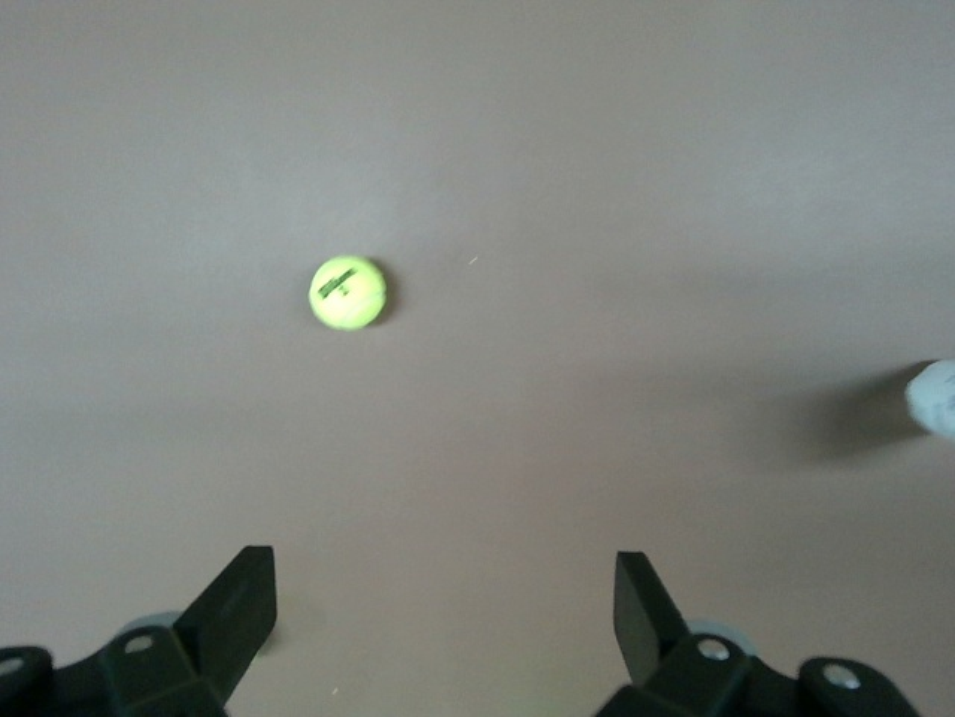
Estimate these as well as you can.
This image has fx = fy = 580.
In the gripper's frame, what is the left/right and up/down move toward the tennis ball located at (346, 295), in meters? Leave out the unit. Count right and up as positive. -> [-0.114, 0.094]
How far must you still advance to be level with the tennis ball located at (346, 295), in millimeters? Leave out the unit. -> 375
